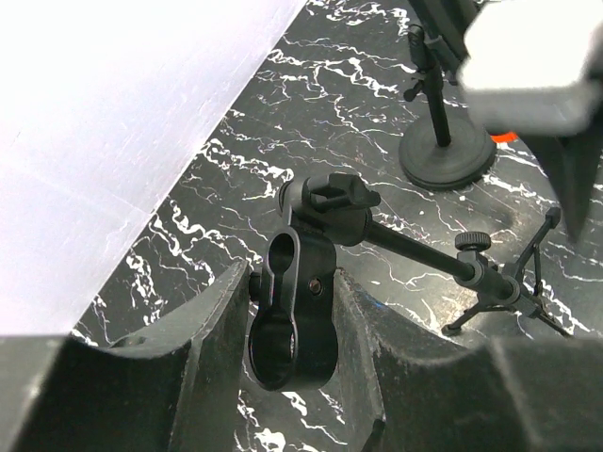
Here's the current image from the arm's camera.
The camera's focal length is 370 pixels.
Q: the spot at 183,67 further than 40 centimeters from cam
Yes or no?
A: yes
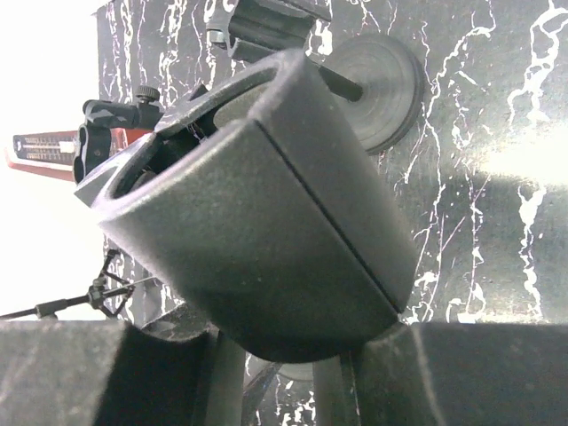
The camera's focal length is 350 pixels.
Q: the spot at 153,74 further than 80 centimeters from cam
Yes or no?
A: no
